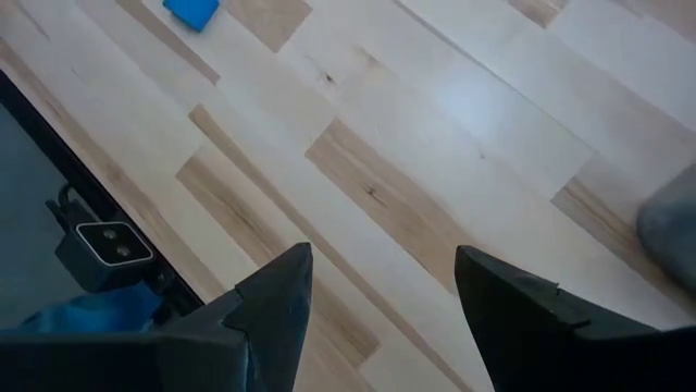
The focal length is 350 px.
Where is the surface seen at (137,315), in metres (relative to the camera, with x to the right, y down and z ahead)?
(-0.175, 0.095, 0.286)

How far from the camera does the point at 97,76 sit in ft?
1.029

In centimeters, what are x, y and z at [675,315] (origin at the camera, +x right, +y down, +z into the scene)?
(19.8, 7.2, 21.4)

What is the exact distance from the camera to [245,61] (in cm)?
28.5

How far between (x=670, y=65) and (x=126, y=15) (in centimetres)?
42.1

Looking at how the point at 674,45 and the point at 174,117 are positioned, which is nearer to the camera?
the point at 674,45

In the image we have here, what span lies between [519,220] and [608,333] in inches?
7.63

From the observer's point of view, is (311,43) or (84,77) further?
(84,77)

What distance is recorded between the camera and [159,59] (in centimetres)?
30.2

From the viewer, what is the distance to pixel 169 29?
11.88 inches

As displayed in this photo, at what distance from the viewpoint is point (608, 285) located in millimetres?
223

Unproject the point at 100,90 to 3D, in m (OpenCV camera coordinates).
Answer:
(-0.225, -0.096, 0.312)

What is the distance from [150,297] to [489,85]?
307mm

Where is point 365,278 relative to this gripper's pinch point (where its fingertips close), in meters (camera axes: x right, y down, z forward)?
(-0.001, 0.039, 0.146)

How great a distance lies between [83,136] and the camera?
313 millimetres

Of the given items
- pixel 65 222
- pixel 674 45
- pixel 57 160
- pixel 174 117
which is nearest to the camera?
pixel 674 45

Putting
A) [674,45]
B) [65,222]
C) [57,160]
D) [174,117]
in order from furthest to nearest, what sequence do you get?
[57,160]
[174,117]
[65,222]
[674,45]

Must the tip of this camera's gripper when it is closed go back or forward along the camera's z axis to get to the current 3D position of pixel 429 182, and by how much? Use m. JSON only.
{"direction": "forward", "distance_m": 0.141}

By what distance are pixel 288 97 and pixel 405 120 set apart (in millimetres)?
93

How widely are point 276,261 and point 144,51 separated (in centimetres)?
30.4

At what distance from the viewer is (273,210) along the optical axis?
0.272m

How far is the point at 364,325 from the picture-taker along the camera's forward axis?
0.253 meters

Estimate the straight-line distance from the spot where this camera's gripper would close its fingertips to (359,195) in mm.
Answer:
152

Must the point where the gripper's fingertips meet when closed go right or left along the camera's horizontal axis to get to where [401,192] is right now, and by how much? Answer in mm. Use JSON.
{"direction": "right", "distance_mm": 25}

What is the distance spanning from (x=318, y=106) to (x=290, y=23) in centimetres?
7.2

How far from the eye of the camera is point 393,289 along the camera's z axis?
0.822 feet

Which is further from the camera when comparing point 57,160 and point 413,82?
point 57,160
